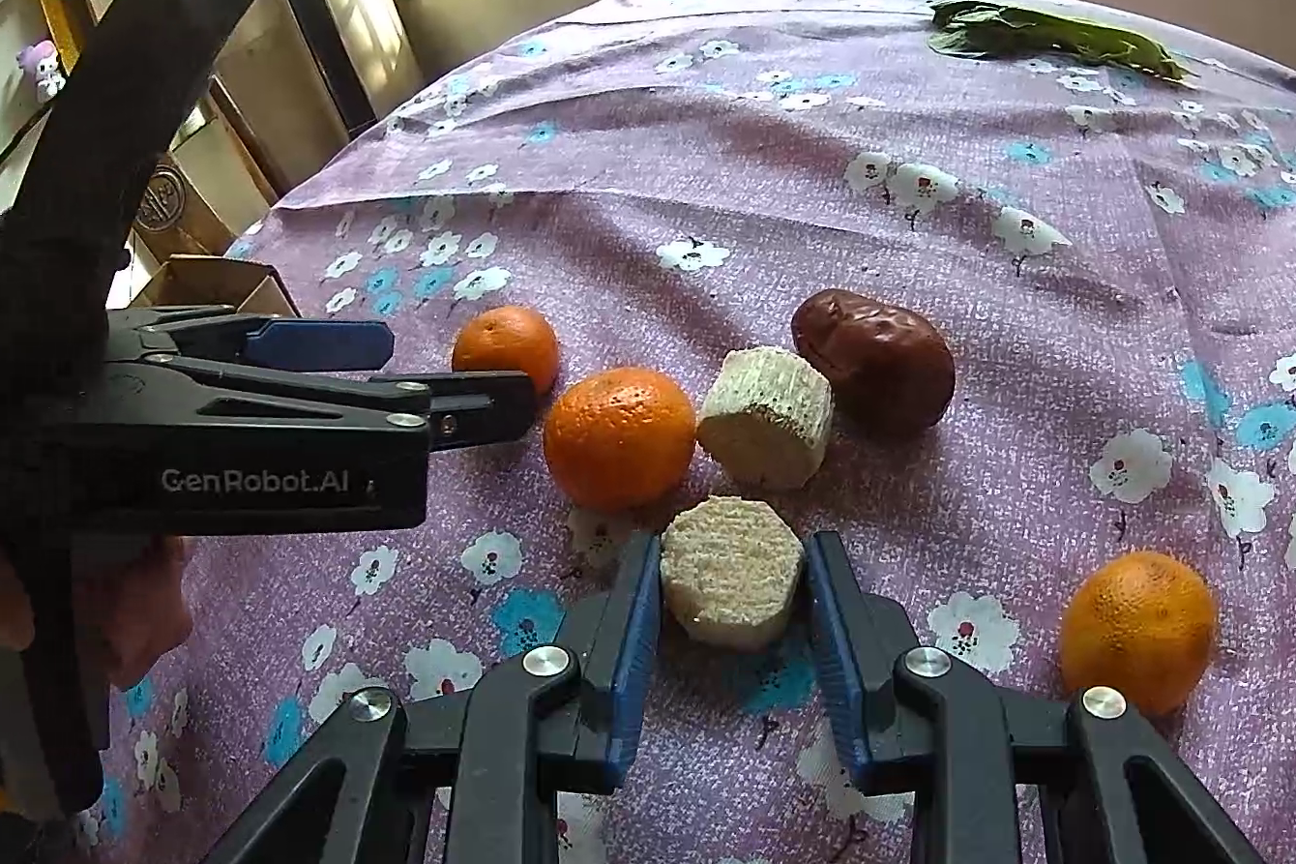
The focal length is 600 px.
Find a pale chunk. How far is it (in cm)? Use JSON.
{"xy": [733, 583], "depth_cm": 11.3}
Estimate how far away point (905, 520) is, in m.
0.131
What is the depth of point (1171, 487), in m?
0.112
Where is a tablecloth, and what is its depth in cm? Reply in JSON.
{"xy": [1076, 327], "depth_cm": 15.3}
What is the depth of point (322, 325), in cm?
17.1
